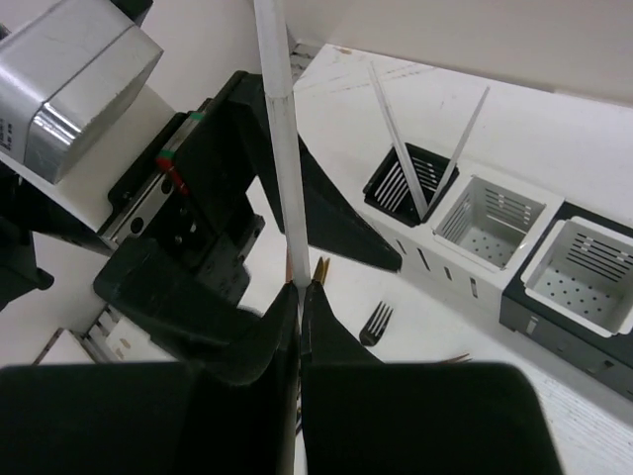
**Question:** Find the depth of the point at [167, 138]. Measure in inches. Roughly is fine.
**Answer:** 6 in

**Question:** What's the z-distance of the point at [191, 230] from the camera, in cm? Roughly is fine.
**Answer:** 17 cm

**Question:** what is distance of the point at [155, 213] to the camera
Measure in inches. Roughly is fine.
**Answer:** 6 in

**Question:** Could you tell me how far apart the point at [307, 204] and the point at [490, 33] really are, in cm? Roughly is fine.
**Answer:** 49 cm

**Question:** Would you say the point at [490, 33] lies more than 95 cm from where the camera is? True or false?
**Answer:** false

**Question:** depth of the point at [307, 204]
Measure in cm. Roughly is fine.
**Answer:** 19 cm

